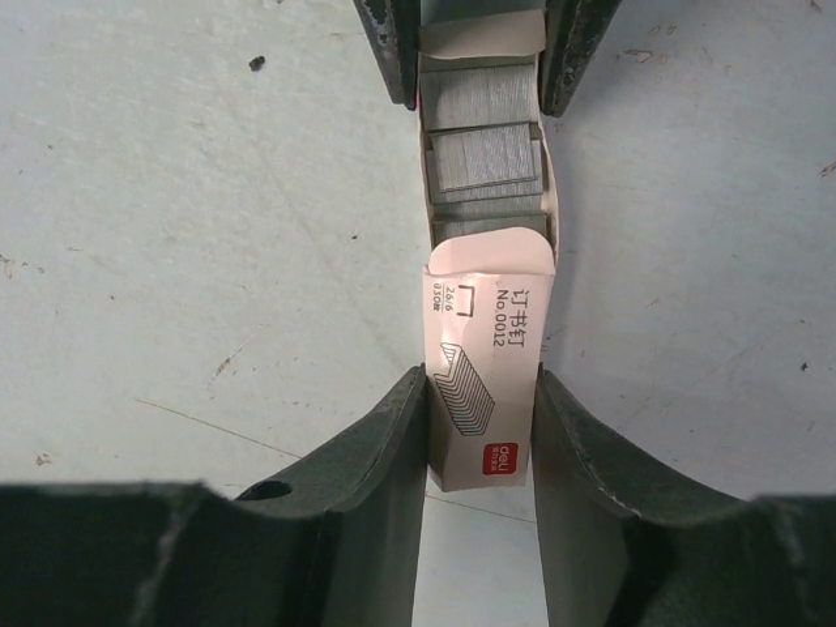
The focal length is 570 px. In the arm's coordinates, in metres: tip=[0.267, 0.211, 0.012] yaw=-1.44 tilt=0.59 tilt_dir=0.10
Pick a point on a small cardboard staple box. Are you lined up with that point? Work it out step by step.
Small cardboard staple box: pixel (490, 268)
Where the gripper would land: (479, 377)
Offset right in the picture ≈ 0.002 m
Offset up in the picture ≈ 0.033 m
Picture right, in the arm's axes = (cos(yaw), sin(yaw)) = (cos(-1.44), sin(-1.44)) = (0.130, -0.991)
Picture up, in the arm's axes = (-sin(yaw), cos(yaw)) = (0.991, 0.130)
Move = offset right * picture right + offset up * picture up = 0.002 * (0.130, -0.991) + 0.033 * (0.991, 0.130) = (0.033, 0.002) m
Goal = tip + move = (0.267, 0.211) + (0.033, 0.002) = (0.300, 0.213) m
Length of the move = sqrt(0.033^2 + 0.002^2) = 0.033 m
Lined up (within 0.02 m)? 0.033 >= 0.02, so no
